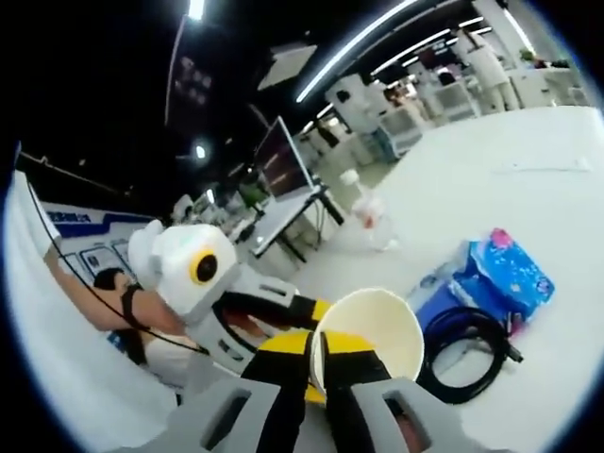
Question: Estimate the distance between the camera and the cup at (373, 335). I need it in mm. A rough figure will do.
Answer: 117 millimeters

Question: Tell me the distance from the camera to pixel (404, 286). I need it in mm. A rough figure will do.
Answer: 293 millimeters

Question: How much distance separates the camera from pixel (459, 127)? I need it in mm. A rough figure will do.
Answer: 630 millimeters

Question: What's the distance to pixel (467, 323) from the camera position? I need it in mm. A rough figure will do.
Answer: 157 millimeters

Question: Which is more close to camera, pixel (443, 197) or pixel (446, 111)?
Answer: pixel (443, 197)

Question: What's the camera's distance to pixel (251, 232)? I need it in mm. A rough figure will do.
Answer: 754 millimeters

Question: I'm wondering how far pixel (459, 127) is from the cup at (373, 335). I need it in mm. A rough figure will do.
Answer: 993 millimeters

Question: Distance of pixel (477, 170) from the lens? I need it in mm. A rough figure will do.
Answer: 360 millimeters

